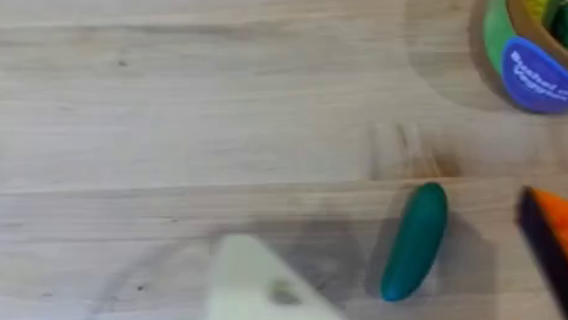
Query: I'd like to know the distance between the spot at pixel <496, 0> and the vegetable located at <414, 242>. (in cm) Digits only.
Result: 18.2
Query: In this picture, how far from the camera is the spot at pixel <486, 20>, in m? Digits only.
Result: 0.331
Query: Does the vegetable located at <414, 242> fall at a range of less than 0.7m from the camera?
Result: yep
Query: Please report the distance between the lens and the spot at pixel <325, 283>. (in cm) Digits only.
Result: 32.9
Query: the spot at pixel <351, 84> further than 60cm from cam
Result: nope
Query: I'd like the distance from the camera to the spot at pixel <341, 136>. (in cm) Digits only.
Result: 35.5
